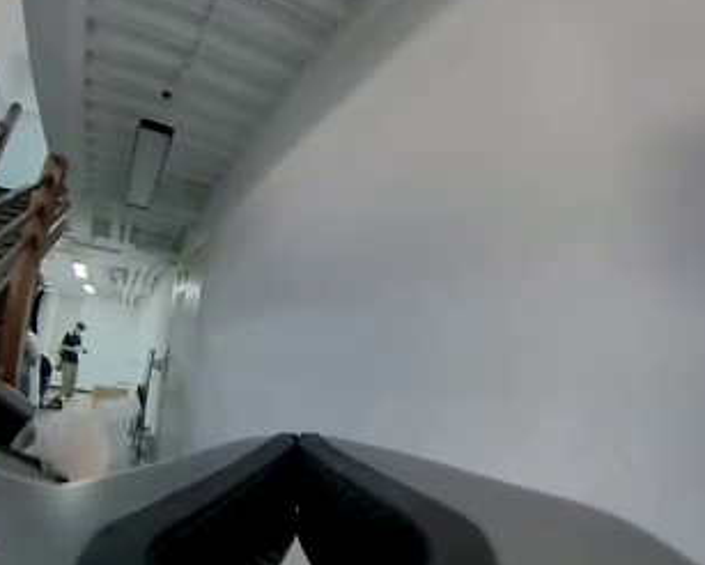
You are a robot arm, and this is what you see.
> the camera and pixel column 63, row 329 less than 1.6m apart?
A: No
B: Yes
A: No
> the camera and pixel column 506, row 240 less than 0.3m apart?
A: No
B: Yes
A: No
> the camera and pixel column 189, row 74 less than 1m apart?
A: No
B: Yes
A: No
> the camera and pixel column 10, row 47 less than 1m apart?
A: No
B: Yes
A: No
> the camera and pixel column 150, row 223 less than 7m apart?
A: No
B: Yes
B: Yes
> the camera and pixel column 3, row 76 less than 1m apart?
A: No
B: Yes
A: No
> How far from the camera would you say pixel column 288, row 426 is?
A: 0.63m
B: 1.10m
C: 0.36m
B: 1.10m
